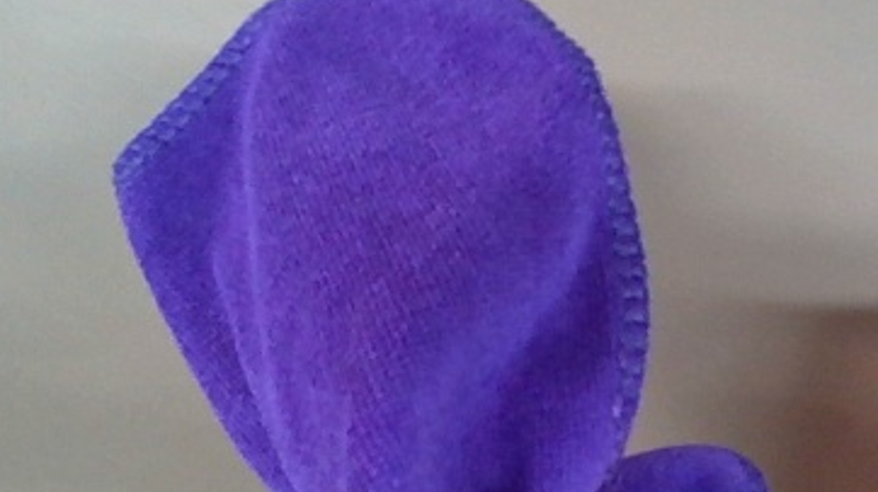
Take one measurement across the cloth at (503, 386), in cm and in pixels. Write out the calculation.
Real size ≈ 7.0 cm
Edge pixels: (261, 478), (647, 333)
Size in pixels = sqrt((647 - 261)^2 + (478 - 333)^2) = 412 px
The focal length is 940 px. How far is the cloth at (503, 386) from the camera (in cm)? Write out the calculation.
Distance = focal length * real size / size in pixels = 940 * 7.0 / 412 = 16.0 cm
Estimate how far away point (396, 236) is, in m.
0.150
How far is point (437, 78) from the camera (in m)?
0.157
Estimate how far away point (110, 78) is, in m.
0.313
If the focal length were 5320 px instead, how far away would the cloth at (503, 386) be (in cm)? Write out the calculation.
Distance = focal length * real size / size in pixels = 5320 * 7.0 / 412 = 90.4 cm
